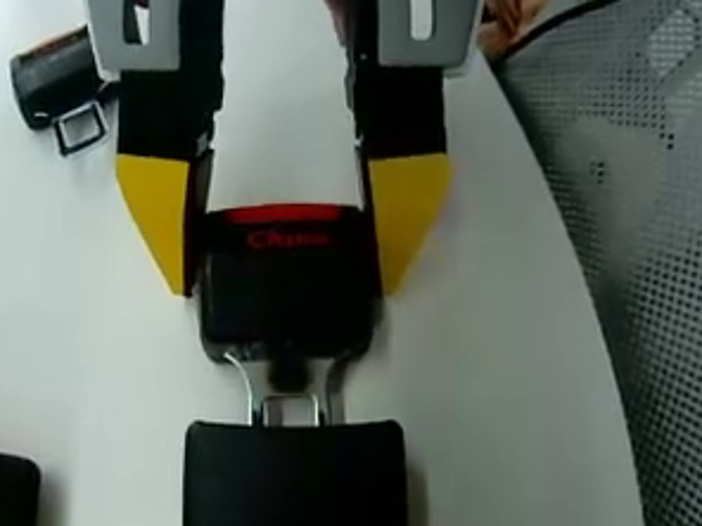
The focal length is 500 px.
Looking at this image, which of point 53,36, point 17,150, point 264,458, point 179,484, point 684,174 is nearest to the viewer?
point 264,458

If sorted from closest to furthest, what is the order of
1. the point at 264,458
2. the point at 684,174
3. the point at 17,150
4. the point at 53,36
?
1. the point at 264,458
2. the point at 684,174
3. the point at 17,150
4. the point at 53,36

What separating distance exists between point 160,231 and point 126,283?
0.033 m

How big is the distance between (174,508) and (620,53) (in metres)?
0.233

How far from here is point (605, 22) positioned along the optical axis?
0.182m

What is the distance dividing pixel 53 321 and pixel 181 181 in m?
0.069

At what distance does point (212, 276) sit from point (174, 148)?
38 mm

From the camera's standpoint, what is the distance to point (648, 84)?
0.546ft

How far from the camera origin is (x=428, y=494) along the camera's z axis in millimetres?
130

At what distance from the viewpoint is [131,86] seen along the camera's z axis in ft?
0.383

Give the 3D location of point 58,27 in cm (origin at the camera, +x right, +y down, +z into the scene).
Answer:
(-17.0, -14.9, 24.2)

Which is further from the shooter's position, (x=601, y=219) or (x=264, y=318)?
(x=601, y=219)

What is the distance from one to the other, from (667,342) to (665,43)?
0.113 m

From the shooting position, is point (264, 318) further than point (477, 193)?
No

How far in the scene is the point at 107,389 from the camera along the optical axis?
135 mm

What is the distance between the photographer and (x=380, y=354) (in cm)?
15.1

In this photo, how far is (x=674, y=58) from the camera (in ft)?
0.500

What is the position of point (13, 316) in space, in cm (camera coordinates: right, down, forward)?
(-11.5, 1.6, 14.4)

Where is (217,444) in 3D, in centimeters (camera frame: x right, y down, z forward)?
(-2.9, 3.9, 10.1)

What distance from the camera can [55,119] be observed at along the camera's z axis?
18.8 centimetres

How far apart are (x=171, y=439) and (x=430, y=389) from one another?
78 mm

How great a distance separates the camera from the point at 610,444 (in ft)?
0.469
